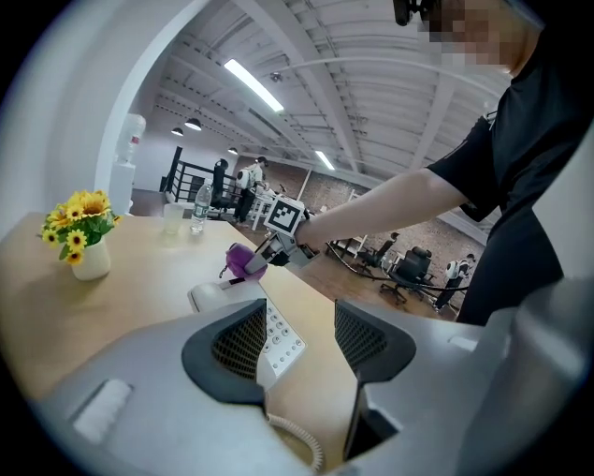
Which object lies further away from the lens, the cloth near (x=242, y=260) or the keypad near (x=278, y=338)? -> The cloth
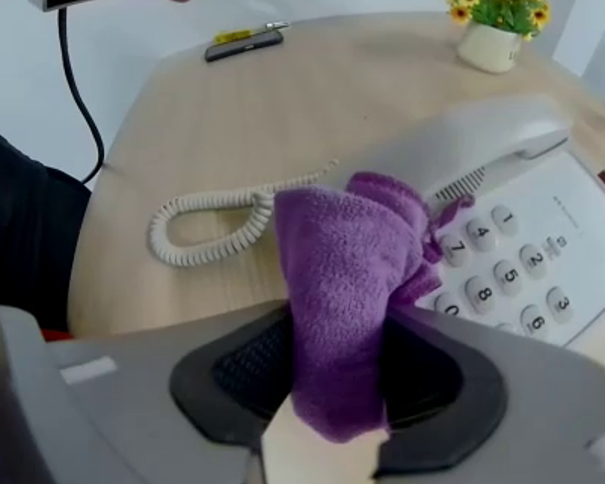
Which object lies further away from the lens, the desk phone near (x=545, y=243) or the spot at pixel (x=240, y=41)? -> The spot at pixel (x=240, y=41)
